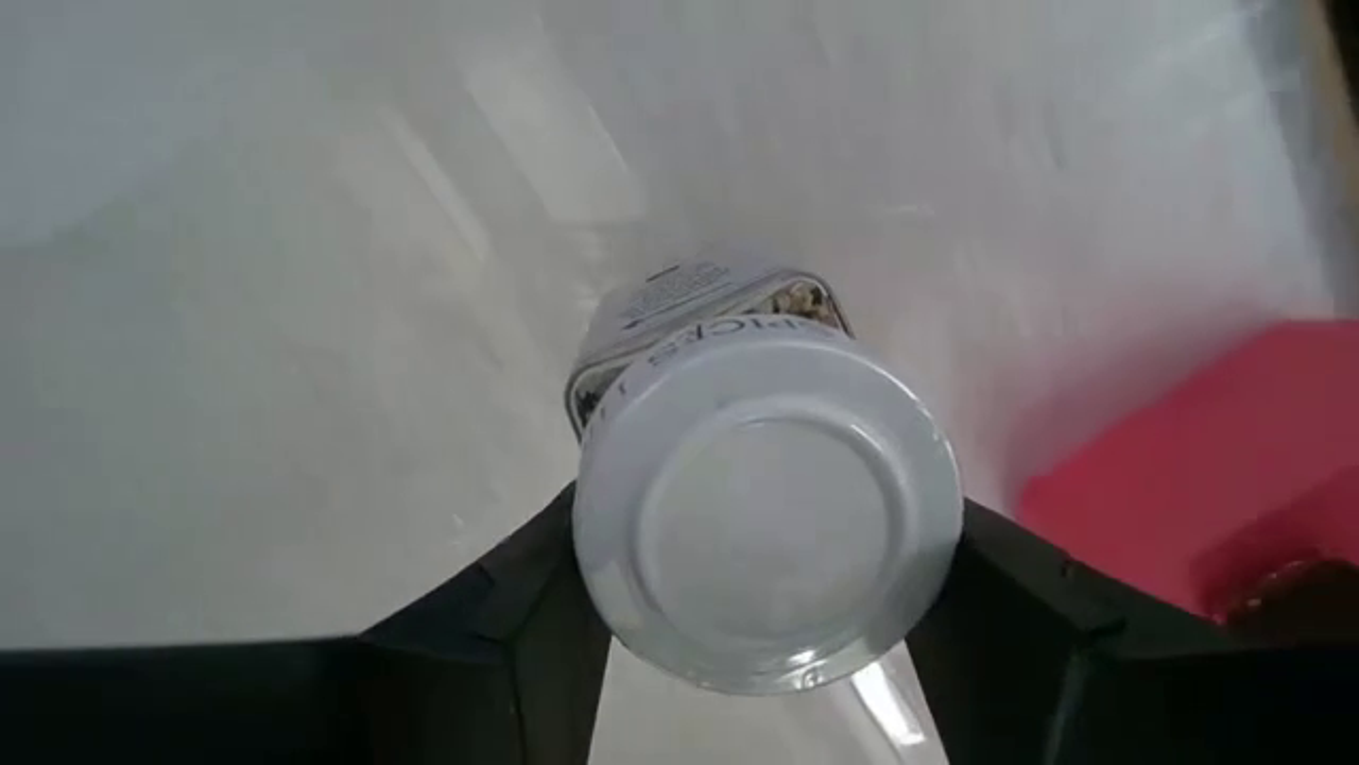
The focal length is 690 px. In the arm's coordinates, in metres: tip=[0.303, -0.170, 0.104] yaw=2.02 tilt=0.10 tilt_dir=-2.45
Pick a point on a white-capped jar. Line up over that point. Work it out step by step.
White-capped jar: at (763, 523)
Where the gripper would land: (757, 500)
Offset right in the image ≈ -0.002 m
Offset up in the image ≈ 0.010 m, ignoring height (the point only appears below the landing spot because of the viewpoint)
Image right, in the arm's axes = (cos(yaw), sin(yaw)) = (cos(2.02), sin(2.02)) = (-0.434, 0.901)
Image up, in the arm's axes = (-sin(yaw), cos(yaw)) = (-0.901, -0.434)
Move = offset right × image right + offset up × image up = -0.002 × (-0.434, 0.901) + 0.010 × (-0.901, -0.434) = (-0.008, -0.006) m
Goal = tip + move = (0.303, -0.170) + (-0.008, -0.006) = (0.295, -0.176) m
Distance to move = √((-0.008)² + (-0.006)²) = 0.010 m
Already lined up (within 0.02 m)? 0.010 < 0.02, so yes
